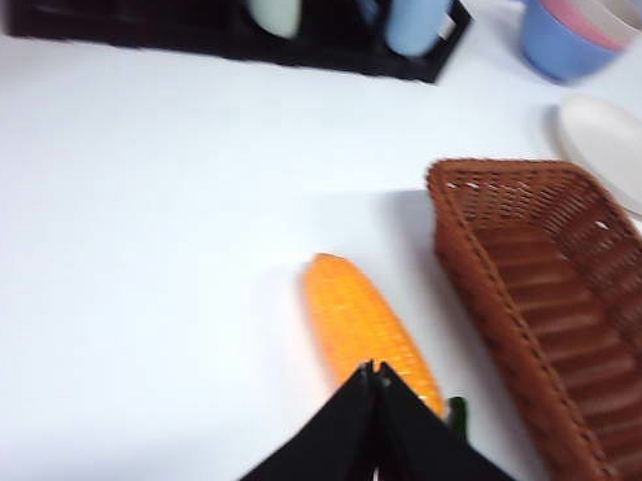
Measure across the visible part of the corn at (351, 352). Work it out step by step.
Actual size: about 5.2 cm
Edges: (325, 368), (401, 323)
Size in the image = sqrt((401 - 325)^2 + (368 - 323)^2) = 88 px
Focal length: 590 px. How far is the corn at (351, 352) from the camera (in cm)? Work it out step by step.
Distance from the camera = focal length * actual size / size in the image = 590 * 5.2 / 88 = 34.9 cm
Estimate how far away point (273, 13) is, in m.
0.495
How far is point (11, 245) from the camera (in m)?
0.332
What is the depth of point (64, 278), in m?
0.333
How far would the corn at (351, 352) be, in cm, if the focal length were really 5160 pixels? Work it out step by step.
Distance from the camera = focal length * actual size / size in the image = 5160 * 5.2 / 88 = 304.9 cm
